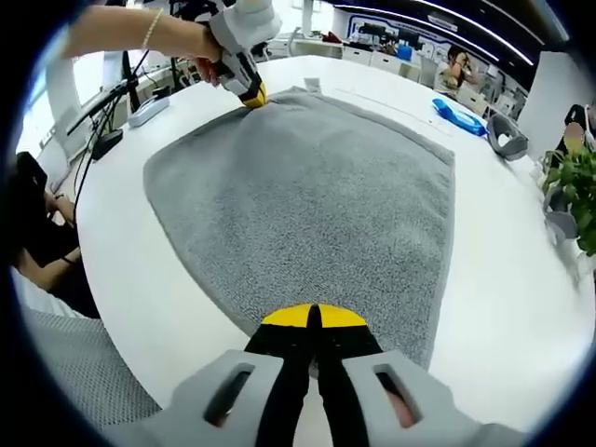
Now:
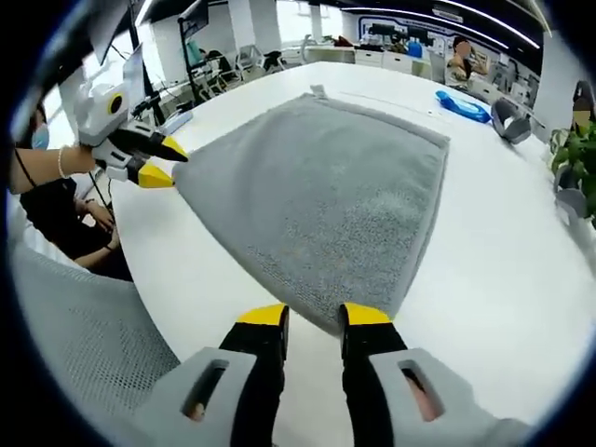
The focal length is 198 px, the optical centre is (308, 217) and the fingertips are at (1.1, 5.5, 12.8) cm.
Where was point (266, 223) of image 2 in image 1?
[261, 253]
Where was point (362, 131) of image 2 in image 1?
[365, 137]
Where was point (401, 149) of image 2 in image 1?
[410, 163]
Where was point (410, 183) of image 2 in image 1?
[427, 210]
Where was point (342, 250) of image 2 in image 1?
[362, 301]
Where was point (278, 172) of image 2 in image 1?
[272, 181]
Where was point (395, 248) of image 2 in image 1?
[419, 294]
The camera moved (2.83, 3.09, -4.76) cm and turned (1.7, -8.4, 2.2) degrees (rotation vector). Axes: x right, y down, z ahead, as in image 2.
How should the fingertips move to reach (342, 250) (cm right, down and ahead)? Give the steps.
In image 1: (362, 301)
Lens distortion: too large to triangulate
Depth ~ 16.5 cm
Right of the camera = (x - centre x) * depth / focal length = (342 - 308) * 16.5 / 198 = 2.8 cm
Down from the camera = (y - centre y) * depth / focal length = (250 - 217) * 16.5 / 198 = 2.8 cm
Offset = (right, down, depth) - fingertips = (2.8, 2.8, 16.5) - (1.1, 5.5, 12.8) = (1.7, -2.7, 3.7) cm
Between the fingers? no
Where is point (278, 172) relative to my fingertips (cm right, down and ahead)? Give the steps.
In image 1: (272, 181)
Lens distortion: small
With the camera's turn undone = (272, 181) rotated by (-1.7, 8.4, -2.2) degrees = (300, 188)
Disparity in x = 300 - 278 = 22 px
Pixels from centre = 300 - 308 = -8 px
Depth = (focal length * move right - pixels from centre * move ahead) / disparity = (198 * 2.83 - (-8) * (-4.76)) / 22 = (560.34 - 38.08) / 22 = 522.26 / 22 = 23.7 cm
Right of the camera = (x - centre x) * depth / focal length = (278 - 308) * 23.7 / 198 = -3.6 cm
Down from the camera = (y - centre y) * depth / focal length = (172 - 217) * 23.7 / 198 = -5.4 cm
Offset = (right, down, depth) - fingertips = (-3.6, -5.4, 23.7) - (1.1, 5.5, 12.8) = (-4.7, -10.9, 10.9) cm
Between the fingers? no
